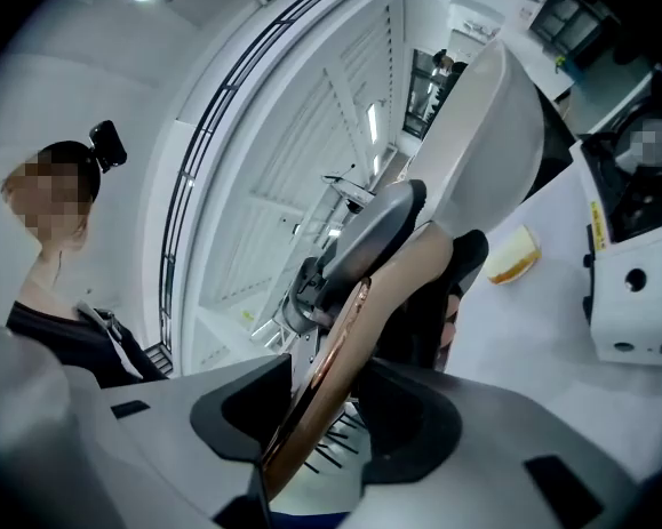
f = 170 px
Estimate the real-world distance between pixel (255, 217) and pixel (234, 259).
2.4 feet
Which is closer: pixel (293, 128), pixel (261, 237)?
pixel (293, 128)
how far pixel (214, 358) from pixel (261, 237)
9.3 feet
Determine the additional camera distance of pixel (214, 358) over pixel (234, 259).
1.9 feet
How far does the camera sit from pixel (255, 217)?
7.5 feet
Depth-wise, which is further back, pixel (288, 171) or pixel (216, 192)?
pixel (288, 171)
